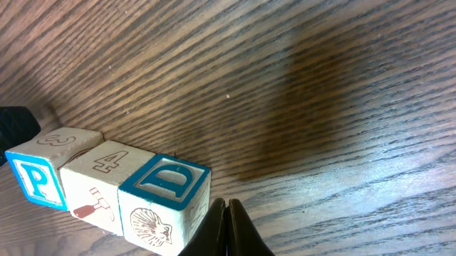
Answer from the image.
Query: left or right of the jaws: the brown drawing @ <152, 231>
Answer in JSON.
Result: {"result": "left"}
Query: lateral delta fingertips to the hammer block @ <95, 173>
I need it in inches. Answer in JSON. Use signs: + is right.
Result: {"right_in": -2.2}
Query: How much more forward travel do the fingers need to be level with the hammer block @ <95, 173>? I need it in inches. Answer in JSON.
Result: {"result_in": 0.4}
